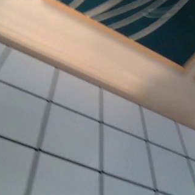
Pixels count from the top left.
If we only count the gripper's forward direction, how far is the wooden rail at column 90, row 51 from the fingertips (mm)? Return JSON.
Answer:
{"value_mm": 402}
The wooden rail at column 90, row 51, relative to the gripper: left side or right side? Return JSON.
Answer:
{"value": "right"}
